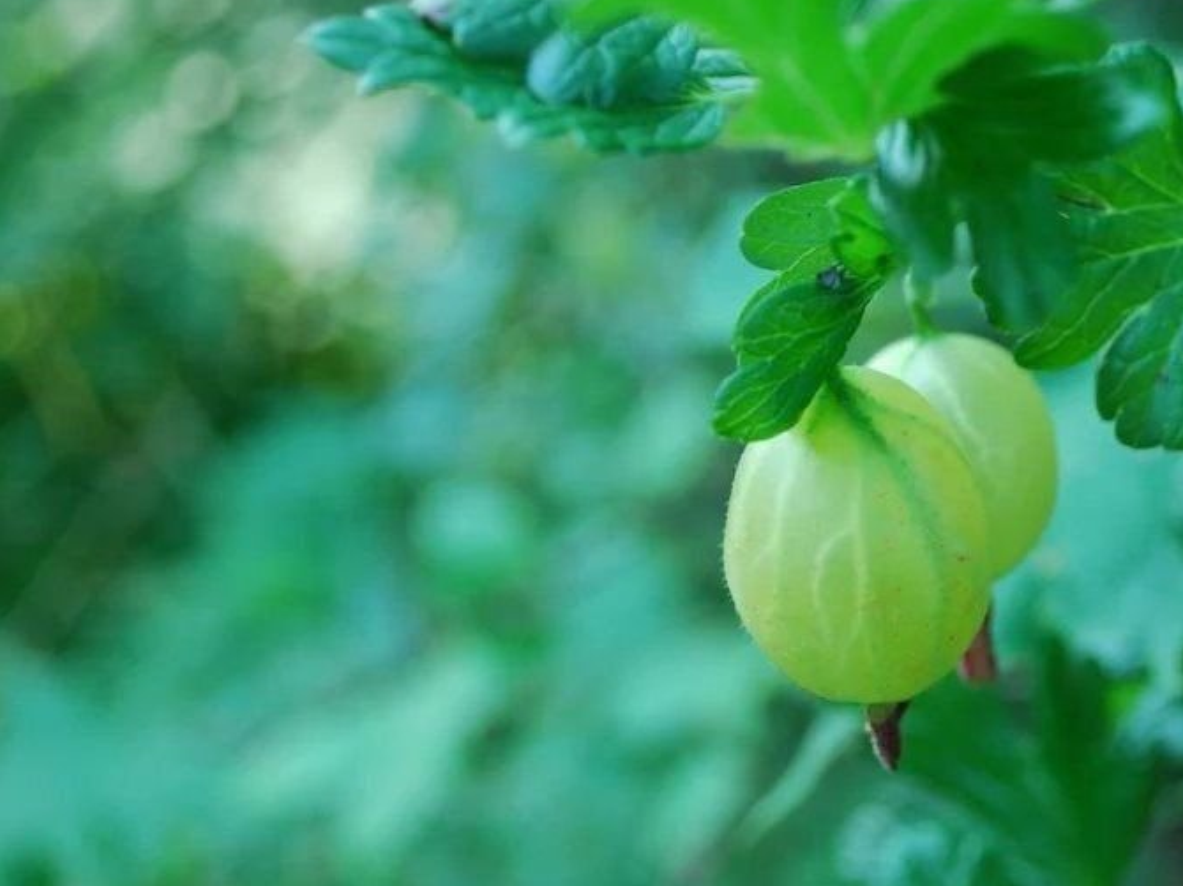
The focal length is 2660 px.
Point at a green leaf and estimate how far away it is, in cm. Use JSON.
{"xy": [818, 34], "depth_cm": 13.8}
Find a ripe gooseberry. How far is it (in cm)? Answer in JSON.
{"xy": [858, 542], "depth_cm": 15.8}
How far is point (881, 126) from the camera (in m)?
0.147
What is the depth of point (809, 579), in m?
0.159
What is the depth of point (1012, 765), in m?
0.227
